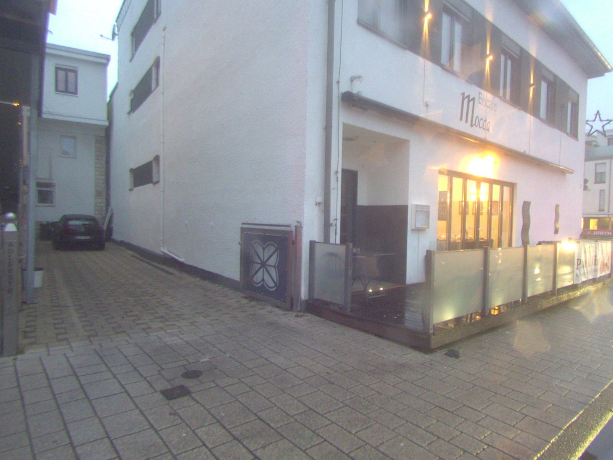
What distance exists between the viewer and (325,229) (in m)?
6.29

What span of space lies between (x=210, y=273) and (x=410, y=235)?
466 centimetres

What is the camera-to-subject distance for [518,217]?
11.4 meters

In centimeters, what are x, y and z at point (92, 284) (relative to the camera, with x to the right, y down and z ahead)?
(-449, 110, 856)

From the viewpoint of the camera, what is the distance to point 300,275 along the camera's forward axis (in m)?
6.06

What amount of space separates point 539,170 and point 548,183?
100 cm

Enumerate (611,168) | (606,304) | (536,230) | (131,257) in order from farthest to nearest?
(611,168) → (131,257) → (536,230) → (606,304)

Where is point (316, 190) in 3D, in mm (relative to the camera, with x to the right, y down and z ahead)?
(168, -592, 6199)

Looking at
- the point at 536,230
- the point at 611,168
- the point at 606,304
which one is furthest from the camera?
the point at 611,168

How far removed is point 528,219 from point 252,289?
9.02 meters

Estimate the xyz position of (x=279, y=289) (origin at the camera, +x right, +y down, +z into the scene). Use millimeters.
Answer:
(-436, 920, 6423)

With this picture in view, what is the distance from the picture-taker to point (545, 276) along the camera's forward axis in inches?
262

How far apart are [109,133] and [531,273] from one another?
23046 millimetres

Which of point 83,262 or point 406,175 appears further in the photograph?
point 83,262

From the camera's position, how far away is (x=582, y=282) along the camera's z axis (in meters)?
8.08

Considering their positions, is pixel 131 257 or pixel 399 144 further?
pixel 131 257

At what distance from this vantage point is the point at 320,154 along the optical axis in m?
6.20

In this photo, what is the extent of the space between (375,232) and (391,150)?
5.44 ft

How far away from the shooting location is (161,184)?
12960 mm

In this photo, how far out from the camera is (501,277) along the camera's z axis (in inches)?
223

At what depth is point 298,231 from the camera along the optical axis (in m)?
6.05

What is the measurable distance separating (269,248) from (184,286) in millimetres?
2590

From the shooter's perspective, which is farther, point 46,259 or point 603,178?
point 603,178
